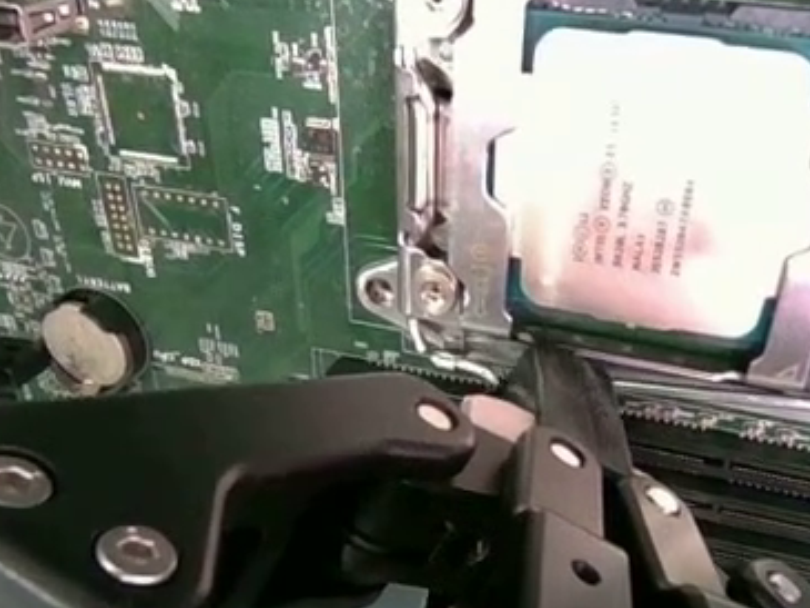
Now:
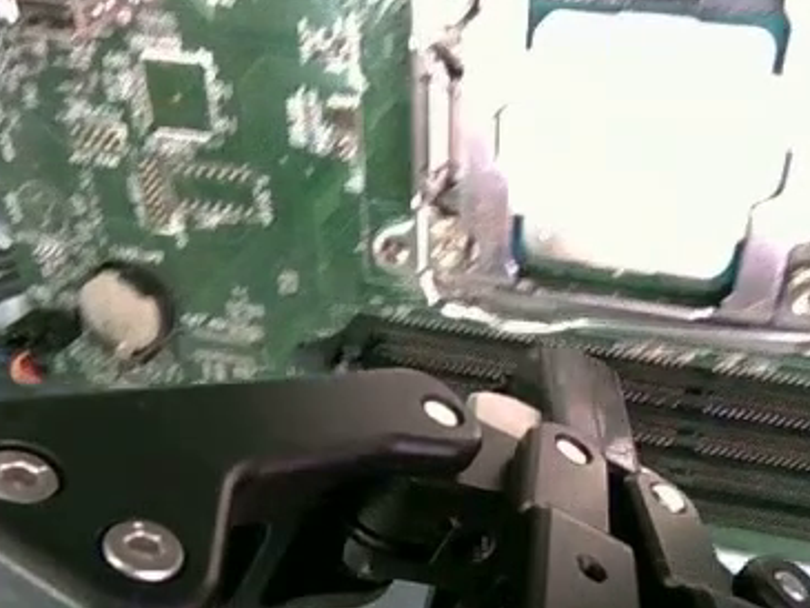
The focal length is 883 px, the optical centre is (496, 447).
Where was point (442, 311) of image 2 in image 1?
[433, 359]
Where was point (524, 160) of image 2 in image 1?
[523, 196]
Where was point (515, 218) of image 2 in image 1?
[512, 261]
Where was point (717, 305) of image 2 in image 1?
[744, 368]
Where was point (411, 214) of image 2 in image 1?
[397, 251]
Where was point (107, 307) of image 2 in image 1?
[72, 339]
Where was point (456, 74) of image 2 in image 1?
[444, 96]
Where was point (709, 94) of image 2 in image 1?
[738, 126]
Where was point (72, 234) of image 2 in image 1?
[36, 258]
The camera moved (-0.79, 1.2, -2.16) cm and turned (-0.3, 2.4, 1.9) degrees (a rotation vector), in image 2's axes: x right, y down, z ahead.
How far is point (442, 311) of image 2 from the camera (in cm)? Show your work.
Same point in image 1: (433, 359)
Lens distortion: small
Corrected for the turn = (433, 359) rotated by (0.3, -2.4, -1.9) degrees = (393, 357)
Disparity in x = 393 - 442 = -49 px
Pixels from centre = 393 - 496 = -103 px
Depth = (focal length * move right - pixels from centre * move ahead) / disparity = (883 * (-0.79) - (-103) * (-2.16)) / (-49) = (-697.57 - 222.48) / (-49) = -920.05 / (-49) = 18.8 cm
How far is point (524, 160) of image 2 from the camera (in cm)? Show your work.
Same point in image 1: (523, 196)
Lens distortion: small
Corrected for the turn = (523, 196) rotated by (0.3, -2.4, -1.9) degrees = (478, 191)
Disparity in x = 478 - 524 = -46 px
Pixels from centre = 478 - 496 = -18 px
Depth = (focal length * move right - pixels from centre * move ahead) / disparity = (883 * (-0.79) - (-18) * (-2.16)) / (-46) = (-697.57 - 38.88) / (-46) = -736.45 / (-46) = 16.0 cm
